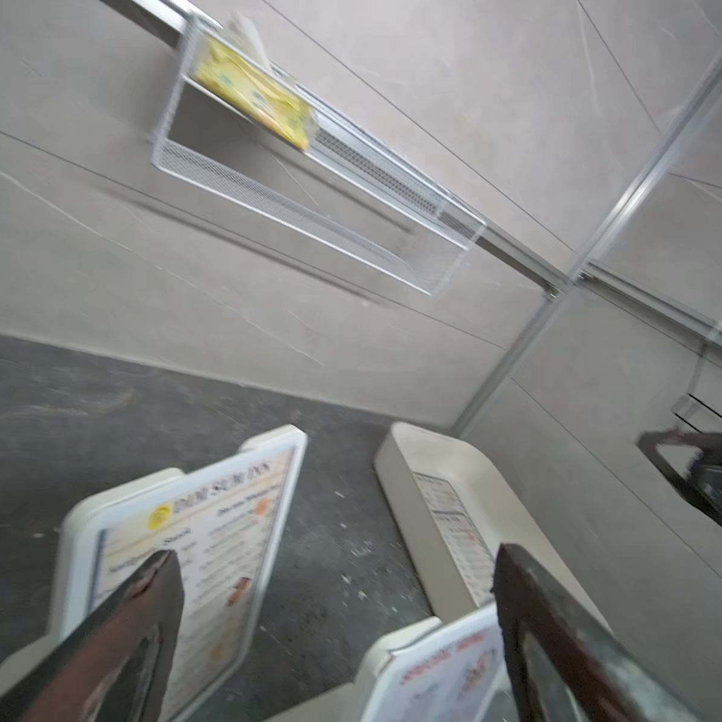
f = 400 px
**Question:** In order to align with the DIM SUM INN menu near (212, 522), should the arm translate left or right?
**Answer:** left

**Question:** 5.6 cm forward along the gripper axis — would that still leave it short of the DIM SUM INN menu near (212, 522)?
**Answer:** yes

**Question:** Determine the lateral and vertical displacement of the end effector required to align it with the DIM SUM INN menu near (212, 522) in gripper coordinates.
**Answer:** left 7.7 cm and down 11.6 cm

